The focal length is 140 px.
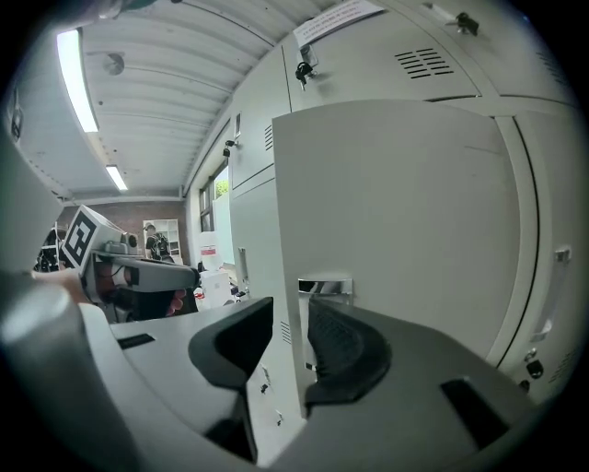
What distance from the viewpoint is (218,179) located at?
259.4cm

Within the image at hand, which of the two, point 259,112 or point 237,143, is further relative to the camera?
point 237,143

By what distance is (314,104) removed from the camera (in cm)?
18.1

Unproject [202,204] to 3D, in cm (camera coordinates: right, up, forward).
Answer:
(-242.4, 77.0, 333.1)

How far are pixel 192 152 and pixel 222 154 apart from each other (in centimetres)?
82.1

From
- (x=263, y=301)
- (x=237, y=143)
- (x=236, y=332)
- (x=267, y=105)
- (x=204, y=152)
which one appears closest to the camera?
(x=236, y=332)

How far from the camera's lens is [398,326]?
4.8cm

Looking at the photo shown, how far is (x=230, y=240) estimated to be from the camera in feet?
7.348

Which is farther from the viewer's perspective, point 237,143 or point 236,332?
point 237,143

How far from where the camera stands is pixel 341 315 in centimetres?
6.8

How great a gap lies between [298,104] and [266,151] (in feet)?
0.390

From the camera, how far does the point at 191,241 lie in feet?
10.493

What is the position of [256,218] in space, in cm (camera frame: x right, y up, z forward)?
(-8.7, 3.5, 32.1)

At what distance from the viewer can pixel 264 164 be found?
28.8 cm

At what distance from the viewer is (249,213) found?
33.9 cm

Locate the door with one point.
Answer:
(396, 204)

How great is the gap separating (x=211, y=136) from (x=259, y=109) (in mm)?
2028

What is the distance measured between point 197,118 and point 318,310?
8.172 feet
